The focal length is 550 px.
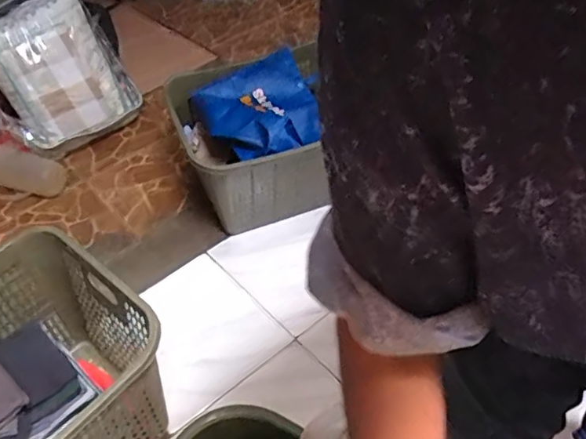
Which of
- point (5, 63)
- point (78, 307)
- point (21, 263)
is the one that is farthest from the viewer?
point (5, 63)

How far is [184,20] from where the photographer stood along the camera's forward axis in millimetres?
2313

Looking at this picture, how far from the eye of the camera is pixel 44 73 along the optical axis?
1.715 metres

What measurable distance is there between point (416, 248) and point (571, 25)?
0.137 meters

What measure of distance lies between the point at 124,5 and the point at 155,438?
1.724 metres

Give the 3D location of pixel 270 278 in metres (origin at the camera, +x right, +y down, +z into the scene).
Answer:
(-0.063, 0.162, 1.510)

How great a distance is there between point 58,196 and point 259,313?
78.0cm

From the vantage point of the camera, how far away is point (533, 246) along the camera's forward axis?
0.907 feet

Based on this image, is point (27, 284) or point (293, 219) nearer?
point (27, 284)

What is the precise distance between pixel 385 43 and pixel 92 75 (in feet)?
5.752

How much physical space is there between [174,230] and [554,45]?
4.811ft

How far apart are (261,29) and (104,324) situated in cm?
167.8

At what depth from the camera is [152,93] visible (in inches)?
79.21

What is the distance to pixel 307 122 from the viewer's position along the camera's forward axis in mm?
1589

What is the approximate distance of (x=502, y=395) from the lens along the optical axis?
59.6 cm

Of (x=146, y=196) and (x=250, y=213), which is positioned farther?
(x=146, y=196)

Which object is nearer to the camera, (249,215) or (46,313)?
(46,313)

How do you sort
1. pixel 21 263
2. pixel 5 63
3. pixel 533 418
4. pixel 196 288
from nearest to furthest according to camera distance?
pixel 533 418, pixel 21 263, pixel 196 288, pixel 5 63

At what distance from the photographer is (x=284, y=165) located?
4.662 feet

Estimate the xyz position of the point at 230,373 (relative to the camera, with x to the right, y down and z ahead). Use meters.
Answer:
(-0.153, 0.375, 1.339)

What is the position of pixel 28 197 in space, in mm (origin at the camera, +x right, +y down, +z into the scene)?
(-838, -71, 1727)

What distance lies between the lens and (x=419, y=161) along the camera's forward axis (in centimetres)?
25.6

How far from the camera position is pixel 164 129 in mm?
1928
